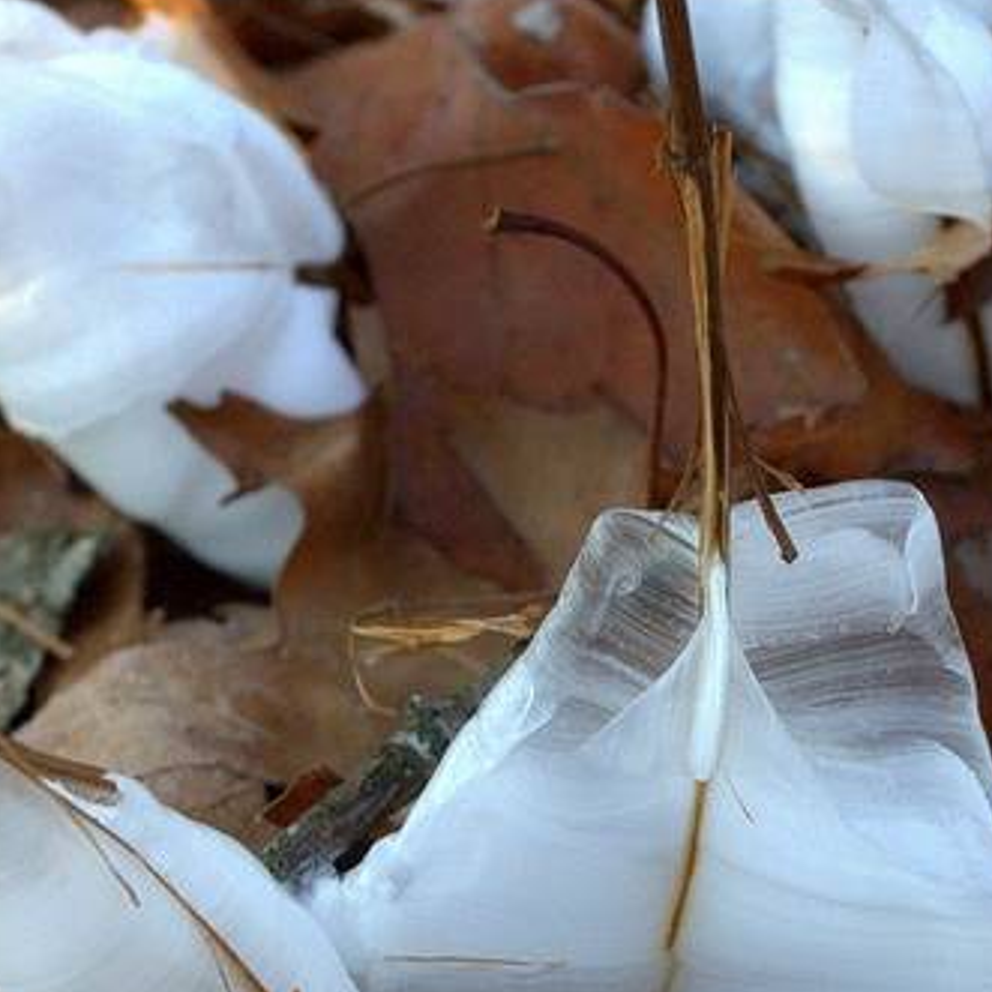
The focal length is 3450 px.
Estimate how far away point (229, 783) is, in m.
0.459
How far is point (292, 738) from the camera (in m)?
0.468
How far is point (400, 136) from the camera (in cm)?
53.2
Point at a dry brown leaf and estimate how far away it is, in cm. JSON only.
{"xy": [525, 286], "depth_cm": 50.6}
